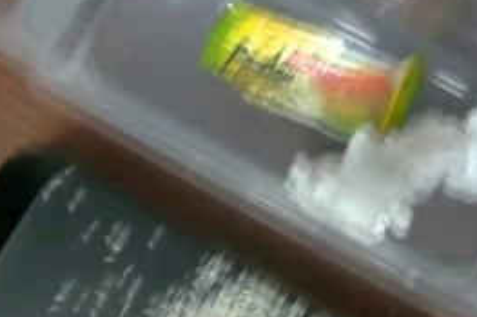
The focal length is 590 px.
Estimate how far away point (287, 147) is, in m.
0.367
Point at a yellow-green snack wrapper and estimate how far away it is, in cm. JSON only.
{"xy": [291, 64], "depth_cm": 36.5}
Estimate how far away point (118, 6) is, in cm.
38.6
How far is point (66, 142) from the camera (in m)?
0.374
